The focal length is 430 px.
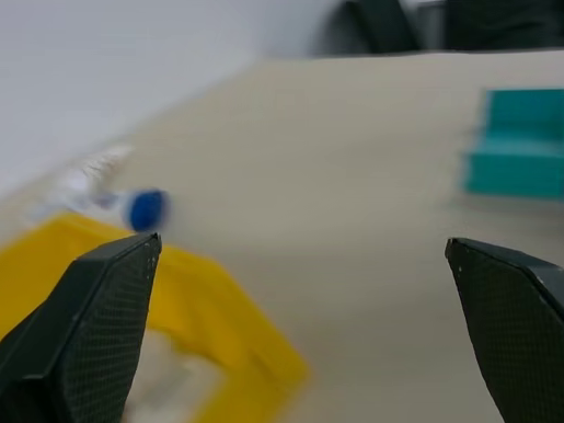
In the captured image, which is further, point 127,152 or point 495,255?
point 127,152

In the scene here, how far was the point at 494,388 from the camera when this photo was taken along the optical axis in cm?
8.1

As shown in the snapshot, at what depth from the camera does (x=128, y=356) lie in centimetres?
7.6

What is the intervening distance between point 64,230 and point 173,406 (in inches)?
5.25

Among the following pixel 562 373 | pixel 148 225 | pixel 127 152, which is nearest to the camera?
pixel 562 373

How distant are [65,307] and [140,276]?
0.072 ft

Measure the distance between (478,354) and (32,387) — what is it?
0.268 ft

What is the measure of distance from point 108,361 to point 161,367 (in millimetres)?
211

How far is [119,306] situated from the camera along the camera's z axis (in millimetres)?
73

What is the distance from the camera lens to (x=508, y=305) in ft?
0.254

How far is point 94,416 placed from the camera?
0.064 meters

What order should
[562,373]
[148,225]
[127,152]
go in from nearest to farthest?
1. [562,373]
2. [148,225]
3. [127,152]

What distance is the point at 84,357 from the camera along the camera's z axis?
0.061 m

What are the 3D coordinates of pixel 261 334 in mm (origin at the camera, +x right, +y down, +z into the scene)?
(-11, 63, 216)

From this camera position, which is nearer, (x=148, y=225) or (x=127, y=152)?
(x=148, y=225)

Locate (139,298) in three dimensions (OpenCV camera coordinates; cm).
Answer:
(-2.8, 1.7, 8.4)

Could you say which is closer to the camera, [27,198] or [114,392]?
[114,392]

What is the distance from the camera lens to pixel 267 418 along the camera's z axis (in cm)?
22.0

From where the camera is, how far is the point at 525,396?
7.1cm

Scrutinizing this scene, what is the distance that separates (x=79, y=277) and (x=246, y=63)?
858 millimetres

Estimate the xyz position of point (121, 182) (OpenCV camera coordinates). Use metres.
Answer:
(-0.215, -0.038, 0.565)

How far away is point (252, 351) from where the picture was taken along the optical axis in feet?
0.697
